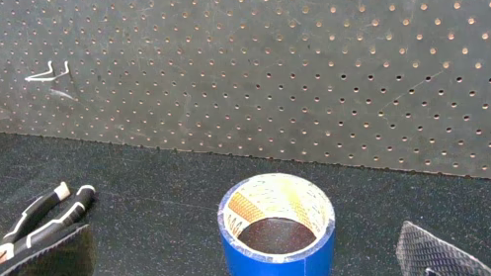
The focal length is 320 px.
Give the two-axis move, ignoring depth, that centers the gripper on the tape seen at (277,234). Answer in a sentence.
=> It needs 0.024 meters to the right and 0.149 meters down.
if the hand moves 0.06 meters straight ahead, does it still fall short of the tape seen at (277,234)
(yes/no)
=> yes
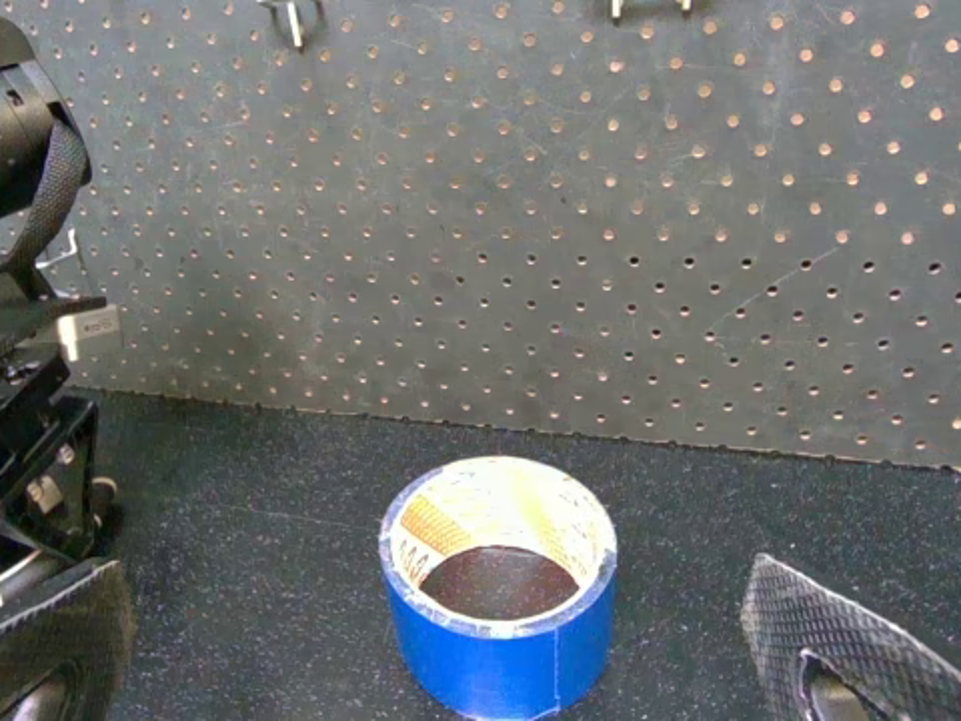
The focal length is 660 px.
Give the two-axis move, ignoring depth, that centers the gripper on the blue tape roll seen at (499,587). Answer in a sentence.
=> It needs 0.024 meters to the right and 0.150 meters down.
if the hand moves 0.08 meters straight ahead, does it still fall short of the blue tape roll seen at (499,587)
(yes/no)
=> yes
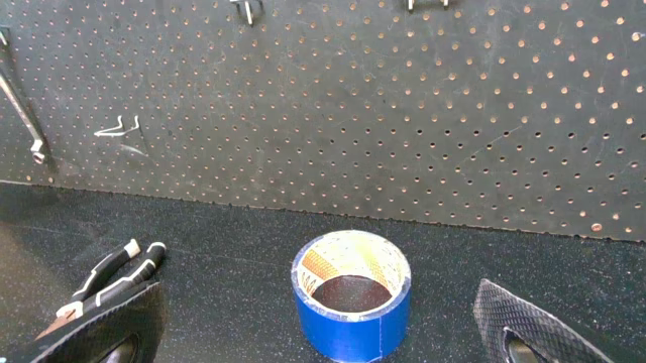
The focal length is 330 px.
Give the two-axis move, ignoring depth, that centers the gripper on the tape roll seen at (351,295). Answer in a sentence.
=> It needs 0.024 meters to the right and 0.150 meters down.
if the hand moves 0.3 meters straight ahead, does it still fall short of the tape roll seen at (351,295)
(yes/no)
=> no
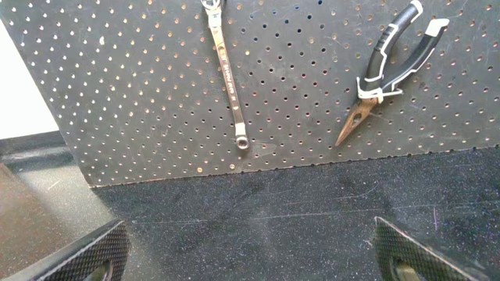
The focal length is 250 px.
Give the two-axis move, ignoring depth, that centers the gripper on the pliers seen at (377,64). Answer in a sentence.
=> It needs 0.129 meters to the right and 0.027 meters up.
if the hand moves 0.4 meters straight ahead, does it still fall short of the pegboard seen at (117,101)
(yes/no)
=> no
